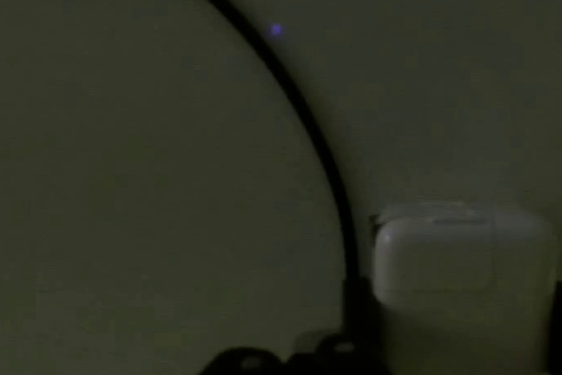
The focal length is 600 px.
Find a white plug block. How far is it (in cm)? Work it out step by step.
Position in the image: (463, 254)
Endpoints: (374, 292), (552, 292)
Apparent span = 552 - 374 = 178 px
True span: about 4.4 cm
Depth = focal length * true span / apparent span = 600 * 4.4 / 178 = 14.8 cm
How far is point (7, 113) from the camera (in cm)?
16.9
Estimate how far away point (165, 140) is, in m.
0.173
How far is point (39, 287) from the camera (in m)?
0.188
